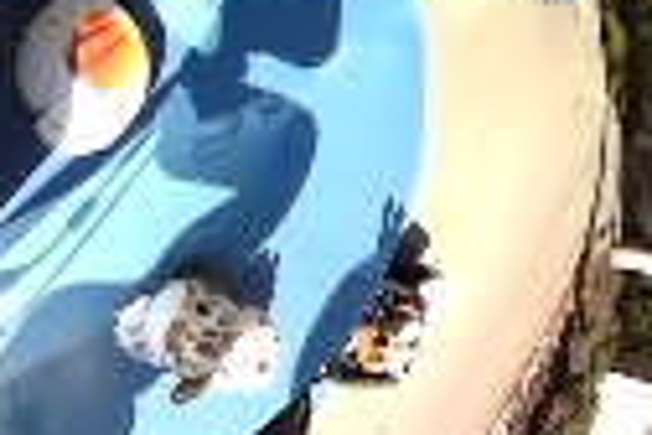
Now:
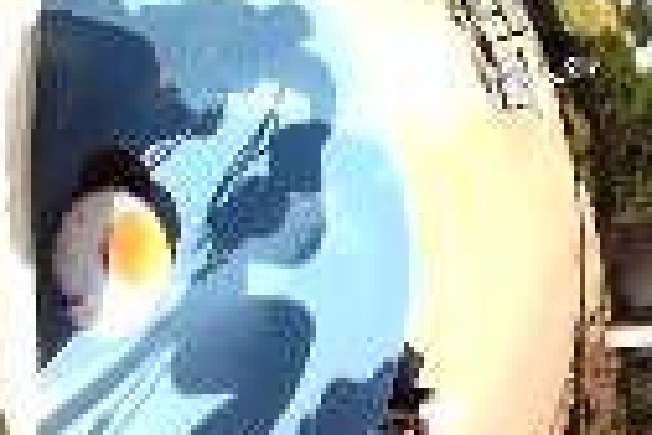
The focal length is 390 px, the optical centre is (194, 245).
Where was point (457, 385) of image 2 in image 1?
[461, 263]
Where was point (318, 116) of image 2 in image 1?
out of view
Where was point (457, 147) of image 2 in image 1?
[487, 28]
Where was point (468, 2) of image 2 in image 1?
out of view
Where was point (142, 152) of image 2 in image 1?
out of view
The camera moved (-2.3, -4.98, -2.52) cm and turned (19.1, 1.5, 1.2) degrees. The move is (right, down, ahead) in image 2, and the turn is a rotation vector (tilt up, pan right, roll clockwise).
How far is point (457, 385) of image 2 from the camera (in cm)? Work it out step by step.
Same point in image 1: (461, 263)
Lens distortion: too large to triangulate
Depth ≈ 216.0 cm
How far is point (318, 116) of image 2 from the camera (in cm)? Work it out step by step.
Same point in image 1: out of view, so can't triangulate
Depth ≈ 55.9 cm
